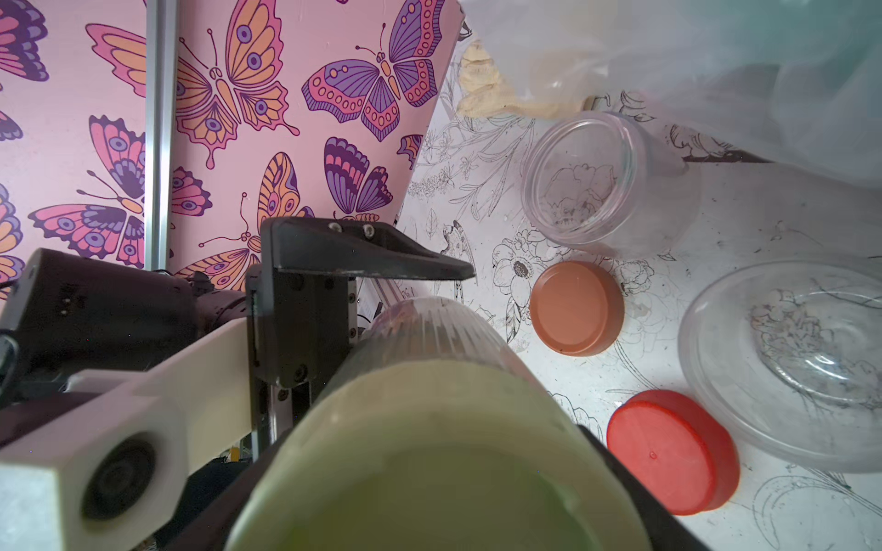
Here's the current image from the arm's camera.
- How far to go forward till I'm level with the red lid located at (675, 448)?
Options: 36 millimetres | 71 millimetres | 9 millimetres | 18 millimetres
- 71 millimetres
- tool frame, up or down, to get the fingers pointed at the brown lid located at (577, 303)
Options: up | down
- down
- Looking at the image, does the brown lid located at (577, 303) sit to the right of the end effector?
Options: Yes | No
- Yes
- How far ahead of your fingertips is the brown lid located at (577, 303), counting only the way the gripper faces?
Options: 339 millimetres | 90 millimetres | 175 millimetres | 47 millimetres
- 175 millimetres
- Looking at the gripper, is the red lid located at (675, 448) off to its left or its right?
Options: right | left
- right
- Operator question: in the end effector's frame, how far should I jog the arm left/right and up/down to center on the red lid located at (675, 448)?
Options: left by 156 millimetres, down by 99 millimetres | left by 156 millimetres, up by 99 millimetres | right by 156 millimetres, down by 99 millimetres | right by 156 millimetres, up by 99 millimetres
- right by 156 millimetres, down by 99 millimetres
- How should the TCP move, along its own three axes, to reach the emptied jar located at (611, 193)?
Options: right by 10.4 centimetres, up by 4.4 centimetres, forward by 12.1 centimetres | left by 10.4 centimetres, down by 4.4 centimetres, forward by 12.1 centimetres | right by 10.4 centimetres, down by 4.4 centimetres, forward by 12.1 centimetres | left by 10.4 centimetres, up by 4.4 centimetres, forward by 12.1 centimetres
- right by 10.4 centimetres, up by 4.4 centimetres, forward by 12.1 centimetres
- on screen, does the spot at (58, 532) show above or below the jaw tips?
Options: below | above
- below
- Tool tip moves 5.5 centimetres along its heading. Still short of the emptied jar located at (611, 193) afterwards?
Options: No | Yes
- Yes
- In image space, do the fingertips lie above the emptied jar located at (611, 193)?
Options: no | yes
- no
